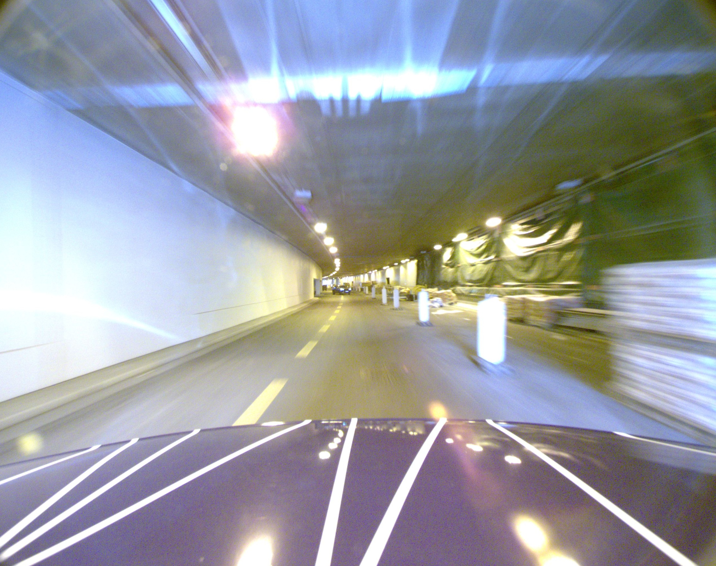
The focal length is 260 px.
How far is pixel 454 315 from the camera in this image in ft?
42.0

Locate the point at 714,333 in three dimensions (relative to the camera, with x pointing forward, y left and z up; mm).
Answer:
(2286, -3057, -430)

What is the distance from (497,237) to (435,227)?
123 inches

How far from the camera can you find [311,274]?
28004mm

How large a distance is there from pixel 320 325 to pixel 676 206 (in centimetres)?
1056

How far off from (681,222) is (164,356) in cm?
1198

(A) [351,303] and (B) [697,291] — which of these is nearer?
(B) [697,291]

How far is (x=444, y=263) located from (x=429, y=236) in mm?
5549

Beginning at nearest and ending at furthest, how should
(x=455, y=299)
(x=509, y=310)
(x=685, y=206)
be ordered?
(x=685, y=206), (x=509, y=310), (x=455, y=299)

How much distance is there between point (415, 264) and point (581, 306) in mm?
22697

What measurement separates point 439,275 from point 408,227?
10.2m

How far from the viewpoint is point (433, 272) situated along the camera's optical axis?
24.1 m

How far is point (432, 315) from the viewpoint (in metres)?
12.9

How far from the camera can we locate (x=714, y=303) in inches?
88.8

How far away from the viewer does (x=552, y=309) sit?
26.3ft

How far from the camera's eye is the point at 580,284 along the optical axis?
836cm

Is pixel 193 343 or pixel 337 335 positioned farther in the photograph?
pixel 337 335

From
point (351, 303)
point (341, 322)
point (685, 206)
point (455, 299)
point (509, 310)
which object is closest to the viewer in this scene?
point (685, 206)

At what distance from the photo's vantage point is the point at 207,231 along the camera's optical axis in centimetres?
809

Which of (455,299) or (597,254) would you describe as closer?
(597,254)

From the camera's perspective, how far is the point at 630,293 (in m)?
2.94

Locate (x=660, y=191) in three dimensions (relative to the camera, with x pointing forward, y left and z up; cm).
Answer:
(627, -706, 213)

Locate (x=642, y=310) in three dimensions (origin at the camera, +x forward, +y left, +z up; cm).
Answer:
(279, -297, -29)
